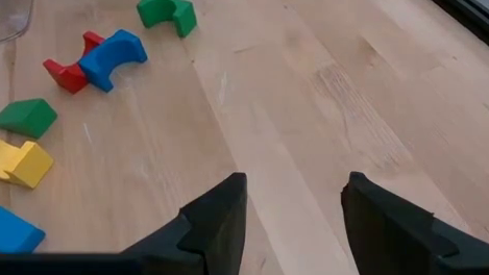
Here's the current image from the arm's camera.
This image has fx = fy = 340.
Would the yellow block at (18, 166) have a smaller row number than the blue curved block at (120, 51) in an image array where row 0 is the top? no
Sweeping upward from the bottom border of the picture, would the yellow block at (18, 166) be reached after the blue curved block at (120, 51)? no
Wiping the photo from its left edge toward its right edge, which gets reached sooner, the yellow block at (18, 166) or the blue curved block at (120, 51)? the yellow block
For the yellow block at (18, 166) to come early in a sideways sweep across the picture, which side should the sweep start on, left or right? left
